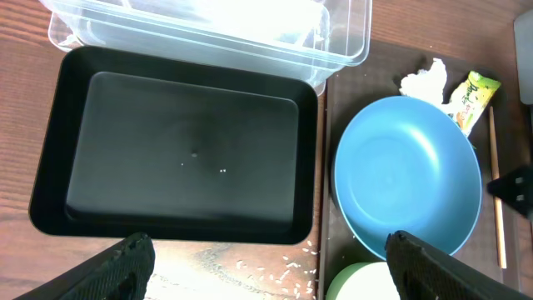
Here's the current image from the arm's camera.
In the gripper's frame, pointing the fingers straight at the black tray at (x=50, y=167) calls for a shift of 208 millimeters left and 56 millimeters down.
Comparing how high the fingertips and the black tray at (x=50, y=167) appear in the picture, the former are lower.
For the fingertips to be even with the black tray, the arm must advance 151 millimeters.
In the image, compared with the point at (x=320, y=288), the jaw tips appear higher.
